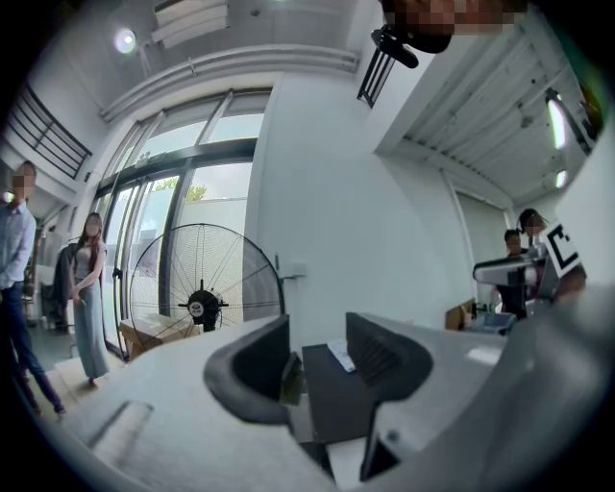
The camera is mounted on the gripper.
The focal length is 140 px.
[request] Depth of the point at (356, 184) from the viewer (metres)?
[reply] About 1.123 m from the camera.
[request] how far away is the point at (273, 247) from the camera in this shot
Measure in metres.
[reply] It's 0.932 m away.
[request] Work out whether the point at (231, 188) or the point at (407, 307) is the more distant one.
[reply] The point at (231, 188) sits farther back.
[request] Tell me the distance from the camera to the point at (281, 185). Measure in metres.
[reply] It's 1.029 m away.
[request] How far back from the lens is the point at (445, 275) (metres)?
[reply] The depth is 1.090 m.
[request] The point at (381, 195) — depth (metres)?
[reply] Roughly 1.140 m from the viewpoint.
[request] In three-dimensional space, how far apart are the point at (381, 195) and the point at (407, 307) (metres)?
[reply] Roughly 0.945 m in a straight line.
